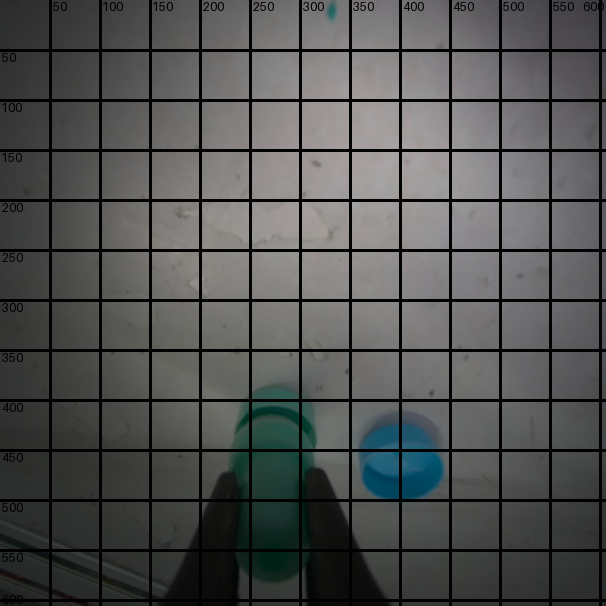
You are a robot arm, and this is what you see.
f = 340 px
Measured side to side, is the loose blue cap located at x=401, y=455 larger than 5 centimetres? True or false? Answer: false
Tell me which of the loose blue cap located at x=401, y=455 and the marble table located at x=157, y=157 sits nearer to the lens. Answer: the marble table
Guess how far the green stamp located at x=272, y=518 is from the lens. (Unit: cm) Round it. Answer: 8 centimetres
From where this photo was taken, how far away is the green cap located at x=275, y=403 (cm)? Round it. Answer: 11 centimetres
